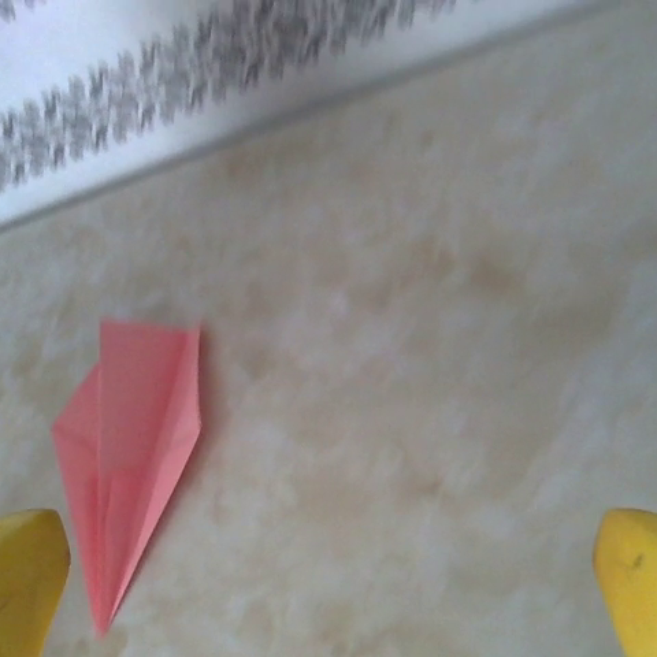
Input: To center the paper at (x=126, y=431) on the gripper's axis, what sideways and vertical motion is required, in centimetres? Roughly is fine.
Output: Left 13cm, down 14cm.
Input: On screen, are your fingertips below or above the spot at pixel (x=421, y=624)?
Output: Above.
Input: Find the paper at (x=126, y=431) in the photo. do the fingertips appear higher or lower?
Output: Lower.
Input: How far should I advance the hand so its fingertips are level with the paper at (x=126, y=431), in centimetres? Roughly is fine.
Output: 23cm.
